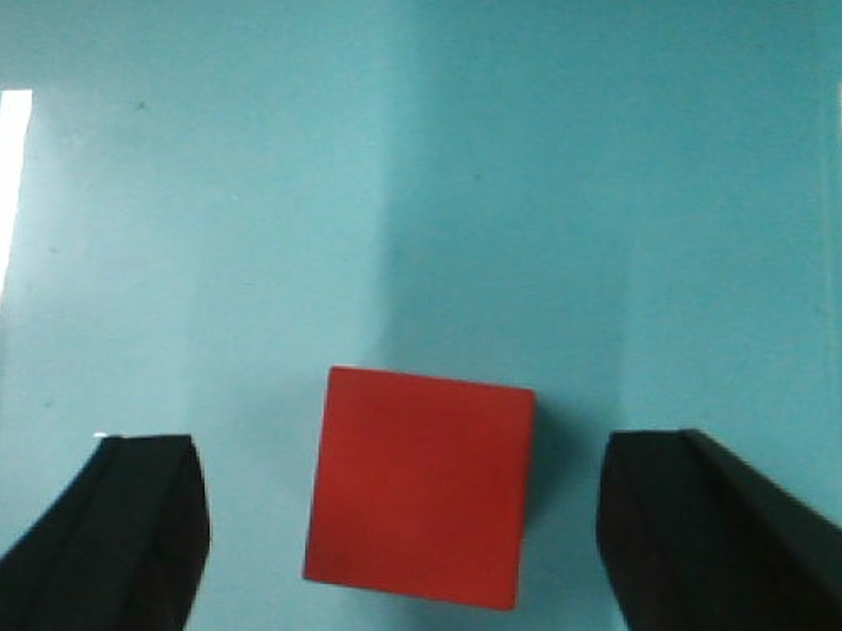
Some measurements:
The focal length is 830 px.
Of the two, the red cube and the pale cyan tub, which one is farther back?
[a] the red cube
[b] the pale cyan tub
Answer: [b] the pale cyan tub
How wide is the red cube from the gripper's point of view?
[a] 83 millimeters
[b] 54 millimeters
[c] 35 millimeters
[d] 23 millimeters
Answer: [c] 35 millimeters
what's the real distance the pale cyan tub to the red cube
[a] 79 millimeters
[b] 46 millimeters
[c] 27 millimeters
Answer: [a] 79 millimeters
